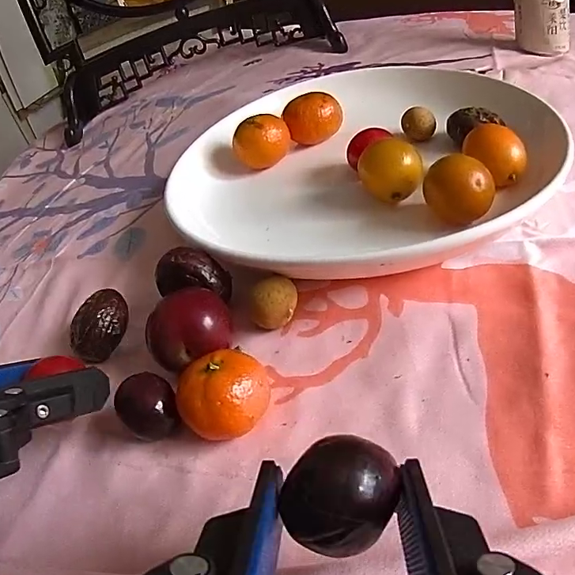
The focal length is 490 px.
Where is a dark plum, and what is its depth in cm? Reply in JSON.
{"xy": [341, 507], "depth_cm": 10.4}
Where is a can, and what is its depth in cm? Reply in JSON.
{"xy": [542, 15], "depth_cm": 40.0}
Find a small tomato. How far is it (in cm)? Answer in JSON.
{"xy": [368, 139], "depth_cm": 27.6}
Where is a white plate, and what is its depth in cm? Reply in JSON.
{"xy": [272, 225], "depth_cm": 27.6}
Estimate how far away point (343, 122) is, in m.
0.348
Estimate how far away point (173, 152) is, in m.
0.397
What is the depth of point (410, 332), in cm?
21.3
